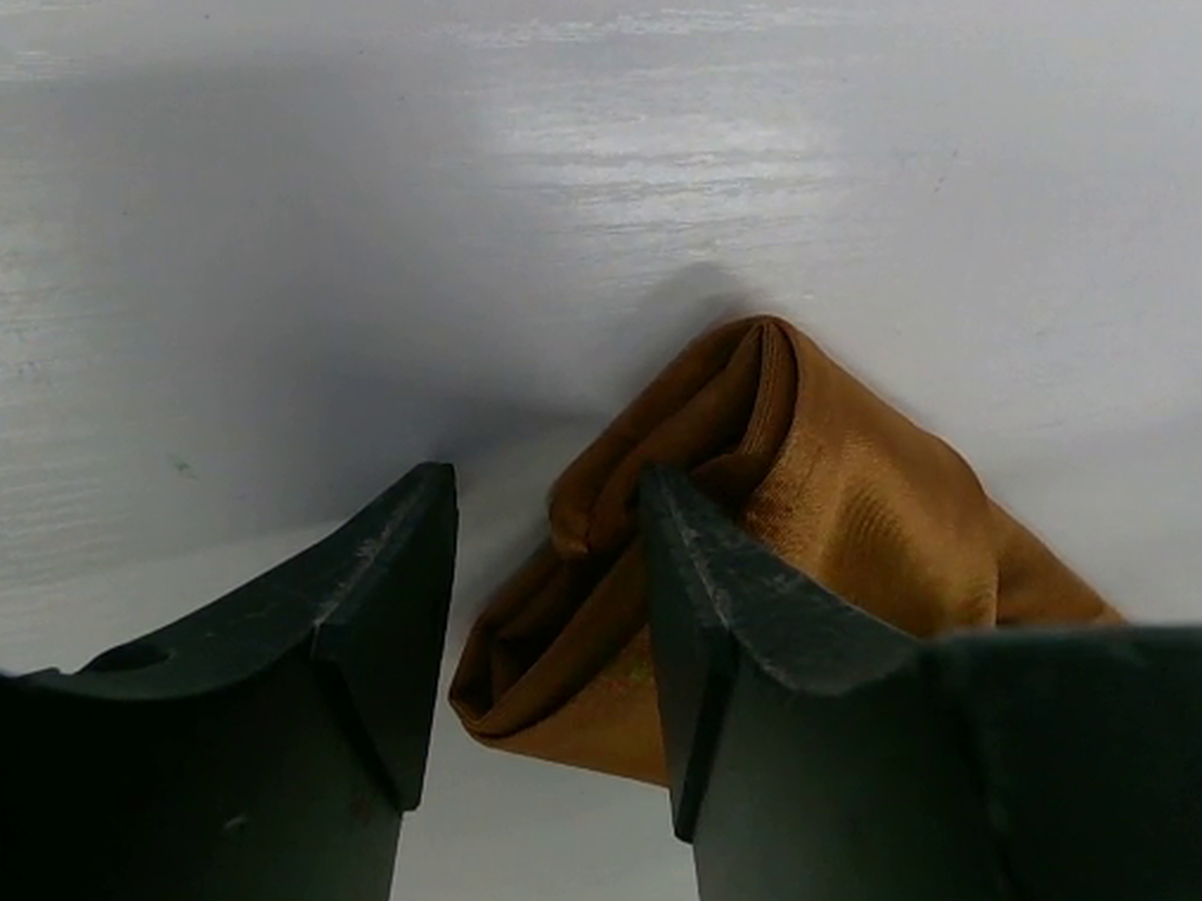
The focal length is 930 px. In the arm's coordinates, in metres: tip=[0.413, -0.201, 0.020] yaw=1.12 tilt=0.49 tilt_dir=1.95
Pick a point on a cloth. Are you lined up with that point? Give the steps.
Cloth: at (819, 467)
Spot straight below the gripper: (539, 463)
Error right in the picture: about 0.038 m
Error up in the picture: about 0.005 m
Picture right, in the arm's axes = (cos(yaw), sin(yaw)) = (cos(1.12), sin(1.12)) = (0.436, 0.900)
Picture up, in the arm's axes = (-sin(yaw), cos(yaw)) = (-0.900, 0.436)
Move = error right * picture right + error up * picture up = 0.038 * (0.436, 0.900) + 0.005 * (-0.900, 0.436) = (0.012, 0.036) m
Goal = tip + move = (0.413, -0.201) + (0.012, 0.036) = (0.425, -0.165) m
Distance to move = sqrt(0.012^2 + 0.036^2) = 0.038 m
Lined up (within 0.02 m)? 0.038 >= 0.02, so no
